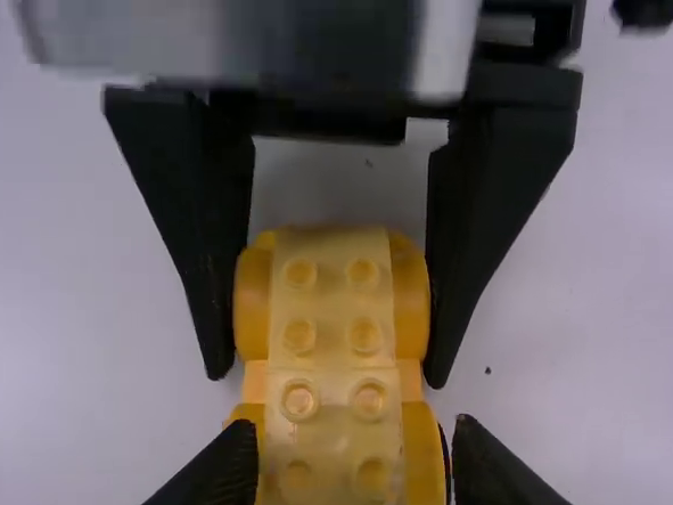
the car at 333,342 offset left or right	5 mm to the left
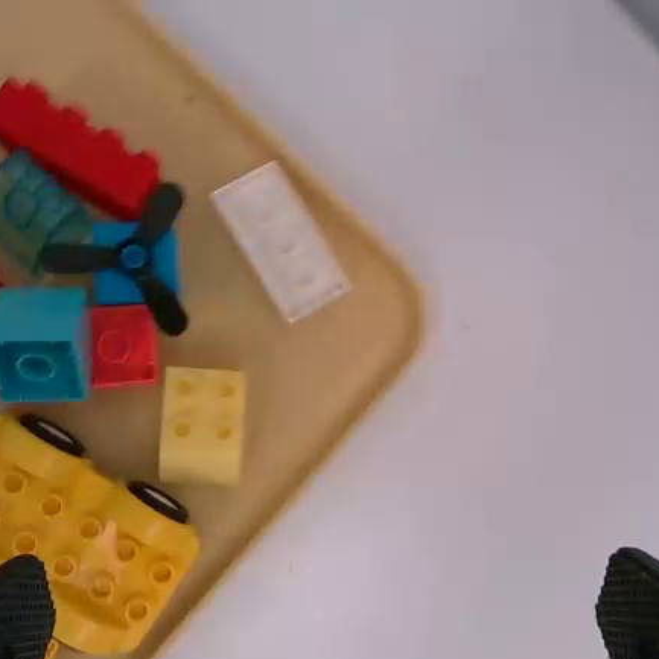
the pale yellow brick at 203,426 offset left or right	49 mm to the left
